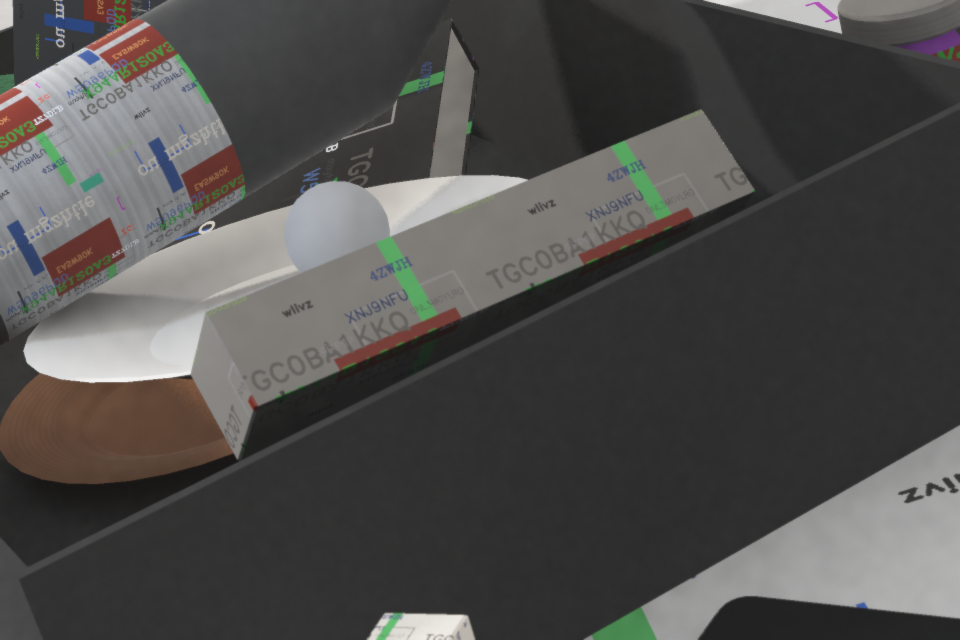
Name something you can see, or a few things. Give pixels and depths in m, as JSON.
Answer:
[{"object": "ball", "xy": [333, 223], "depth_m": 0.873}]

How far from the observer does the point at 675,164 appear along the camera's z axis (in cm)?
78.6

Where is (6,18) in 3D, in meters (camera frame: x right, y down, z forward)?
(-1.028, -0.655, 4.783)

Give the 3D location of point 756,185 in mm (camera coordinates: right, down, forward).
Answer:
(124, -60, 985)

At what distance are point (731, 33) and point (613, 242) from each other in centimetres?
21.6

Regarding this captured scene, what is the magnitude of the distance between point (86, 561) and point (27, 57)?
47.1cm

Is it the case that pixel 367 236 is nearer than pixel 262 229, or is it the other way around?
pixel 367 236

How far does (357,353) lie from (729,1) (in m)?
0.666

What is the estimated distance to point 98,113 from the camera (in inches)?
34.71

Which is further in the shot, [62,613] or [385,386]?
[385,386]

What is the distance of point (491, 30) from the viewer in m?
1.151

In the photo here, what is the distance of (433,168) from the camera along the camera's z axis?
99.0 cm

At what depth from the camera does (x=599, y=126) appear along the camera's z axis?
109.2 centimetres

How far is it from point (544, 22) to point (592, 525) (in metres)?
0.405

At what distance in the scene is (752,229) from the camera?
0.755 meters

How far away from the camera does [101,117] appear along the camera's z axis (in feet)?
2.891

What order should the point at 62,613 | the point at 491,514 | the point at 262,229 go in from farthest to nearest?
the point at 262,229, the point at 491,514, the point at 62,613

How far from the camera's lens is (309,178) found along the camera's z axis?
1016mm
